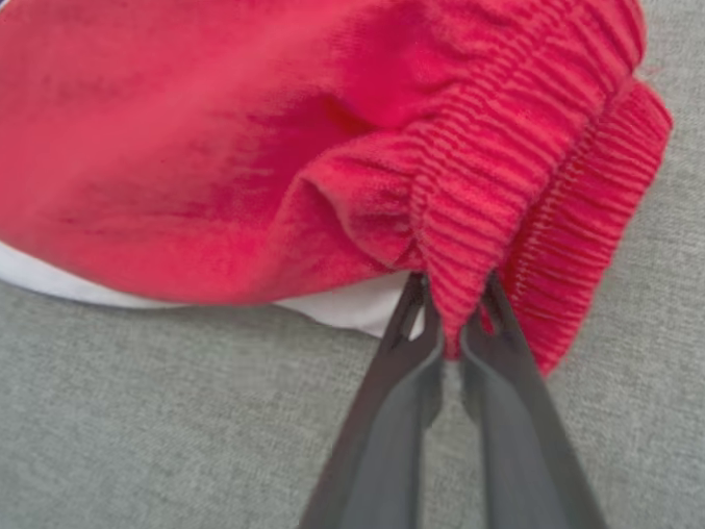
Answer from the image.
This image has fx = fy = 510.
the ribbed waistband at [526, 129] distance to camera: 83 millimetres
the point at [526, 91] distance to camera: 83 millimetres
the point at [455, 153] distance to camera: 85 millimetres
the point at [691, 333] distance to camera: 108 millimetres
